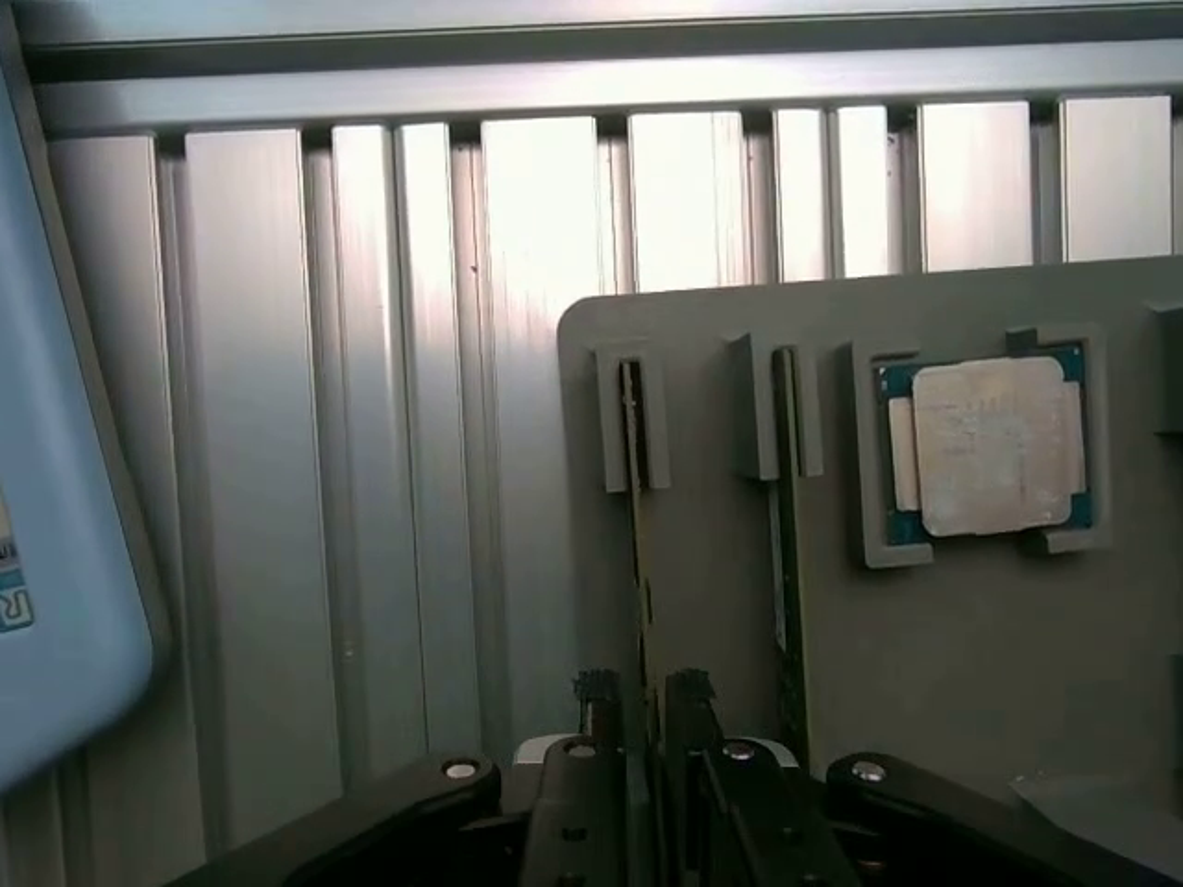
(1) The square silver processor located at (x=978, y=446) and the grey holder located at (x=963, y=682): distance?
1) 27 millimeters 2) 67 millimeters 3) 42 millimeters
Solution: 2) 67 millimeters
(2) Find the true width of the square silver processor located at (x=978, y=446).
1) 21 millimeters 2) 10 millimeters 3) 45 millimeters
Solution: 3) 45 millimeters
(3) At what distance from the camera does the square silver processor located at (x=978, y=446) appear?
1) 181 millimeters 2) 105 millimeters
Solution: 1) 181 millimeters
